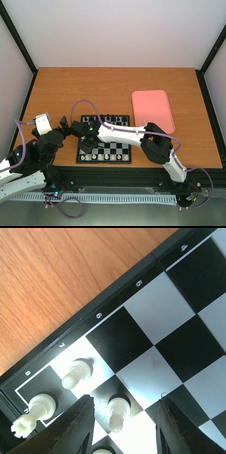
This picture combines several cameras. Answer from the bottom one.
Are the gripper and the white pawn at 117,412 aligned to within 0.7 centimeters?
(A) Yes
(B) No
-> B
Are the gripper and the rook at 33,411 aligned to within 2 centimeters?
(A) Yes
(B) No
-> B
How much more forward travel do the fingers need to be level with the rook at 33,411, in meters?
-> 0.010 meters.
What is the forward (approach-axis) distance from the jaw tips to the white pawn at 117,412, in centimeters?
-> 1.0 centimeters.
